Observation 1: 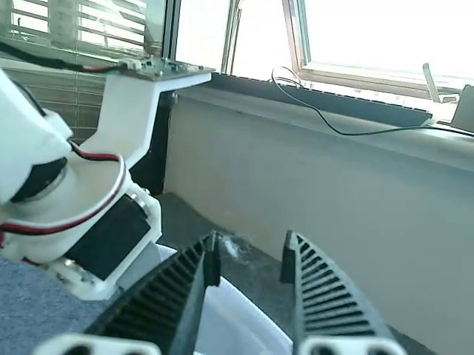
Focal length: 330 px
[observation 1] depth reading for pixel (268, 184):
57.9cm
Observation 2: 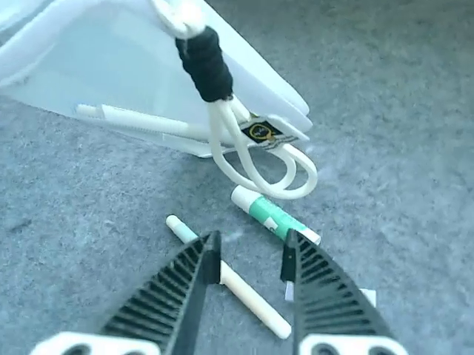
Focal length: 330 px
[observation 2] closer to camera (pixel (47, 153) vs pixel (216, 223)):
Pixel (216, 223)
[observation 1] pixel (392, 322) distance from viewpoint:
46.5cm
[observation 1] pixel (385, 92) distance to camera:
81.5cm
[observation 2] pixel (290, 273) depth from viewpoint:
11.5cm
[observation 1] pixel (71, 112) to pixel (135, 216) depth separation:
49.3cm
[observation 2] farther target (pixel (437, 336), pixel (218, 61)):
Pixel (437, 336)
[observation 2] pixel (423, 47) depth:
33.1cm
